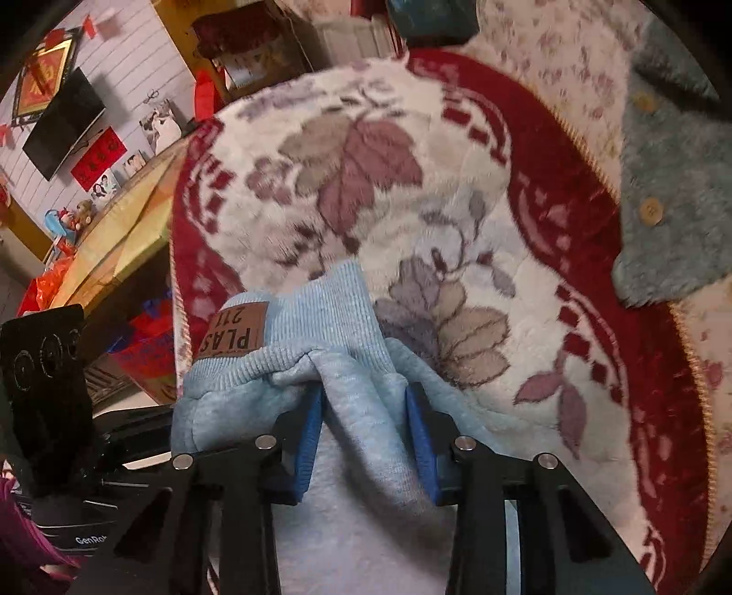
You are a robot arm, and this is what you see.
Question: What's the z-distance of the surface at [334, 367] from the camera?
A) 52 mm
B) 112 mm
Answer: B

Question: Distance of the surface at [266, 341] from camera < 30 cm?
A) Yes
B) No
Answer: A

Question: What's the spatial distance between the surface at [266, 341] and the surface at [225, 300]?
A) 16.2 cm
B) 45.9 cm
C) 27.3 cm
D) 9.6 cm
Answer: A

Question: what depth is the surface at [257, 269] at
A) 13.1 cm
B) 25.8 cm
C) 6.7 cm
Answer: B

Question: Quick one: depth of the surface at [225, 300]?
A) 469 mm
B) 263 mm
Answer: B

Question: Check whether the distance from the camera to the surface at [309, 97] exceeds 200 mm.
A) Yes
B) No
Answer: A

